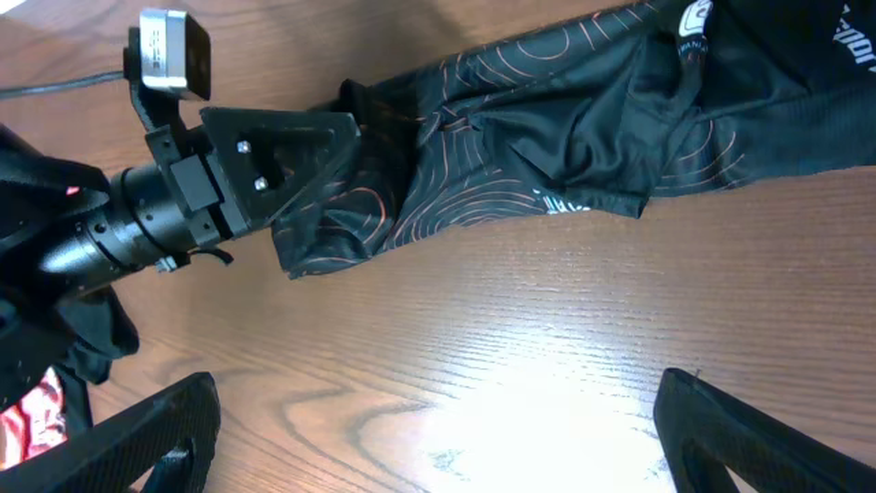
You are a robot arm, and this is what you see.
1. Need to align with the white logo at (691, 26): what's my horizontal and vertical correction?
The offset is 14.5 cm to the right and 8.0 cm up.
2. The white logo at (691, 26): still ahead of the fingertips after they advance 40 cm in the direction they face? (yes/no)
no
